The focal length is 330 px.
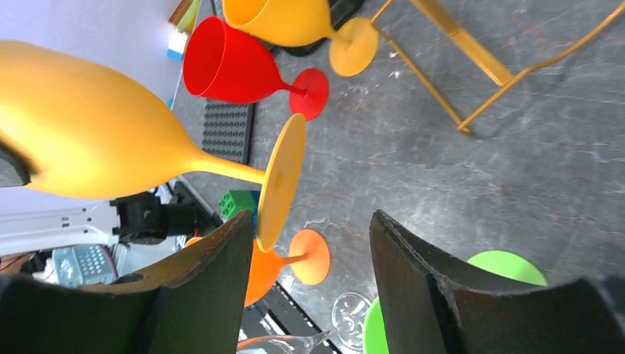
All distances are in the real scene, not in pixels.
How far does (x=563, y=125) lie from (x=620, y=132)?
36 mm

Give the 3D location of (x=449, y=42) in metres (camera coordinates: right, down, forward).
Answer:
(0.143, -0.140, 0.339)

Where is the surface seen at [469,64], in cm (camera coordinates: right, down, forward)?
(15.6, -11.2, 32.5)

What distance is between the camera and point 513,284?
0.224 feet

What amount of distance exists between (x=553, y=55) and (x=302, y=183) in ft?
1.028

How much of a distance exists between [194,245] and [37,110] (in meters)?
0.120

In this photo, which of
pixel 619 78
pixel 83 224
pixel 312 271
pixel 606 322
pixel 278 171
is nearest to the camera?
pixel 606 322

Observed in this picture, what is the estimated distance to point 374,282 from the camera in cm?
38.4

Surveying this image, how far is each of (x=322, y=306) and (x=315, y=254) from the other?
2.68 inches

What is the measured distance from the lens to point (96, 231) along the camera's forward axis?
50.1cm

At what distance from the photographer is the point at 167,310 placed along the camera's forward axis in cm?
6.2

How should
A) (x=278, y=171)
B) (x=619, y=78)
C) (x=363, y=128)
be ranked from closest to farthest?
(x=278, y=171) → (x=619, y=78) → (x=363, y=128)

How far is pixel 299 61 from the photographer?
1.582ft

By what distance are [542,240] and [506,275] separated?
0.043 m

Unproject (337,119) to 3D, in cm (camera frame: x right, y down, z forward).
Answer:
(3.4, -7.6, 43.2)

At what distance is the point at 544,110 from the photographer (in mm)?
281

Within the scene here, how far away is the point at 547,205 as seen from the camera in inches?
10.89

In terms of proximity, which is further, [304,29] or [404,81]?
[404,81]

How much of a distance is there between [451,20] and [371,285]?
287mm

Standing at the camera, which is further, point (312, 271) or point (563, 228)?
point (312, 271)

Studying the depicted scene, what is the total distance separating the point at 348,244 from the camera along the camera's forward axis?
1.347 ft

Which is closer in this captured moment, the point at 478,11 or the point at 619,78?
the point at 619,78

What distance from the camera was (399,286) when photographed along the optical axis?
97 mm
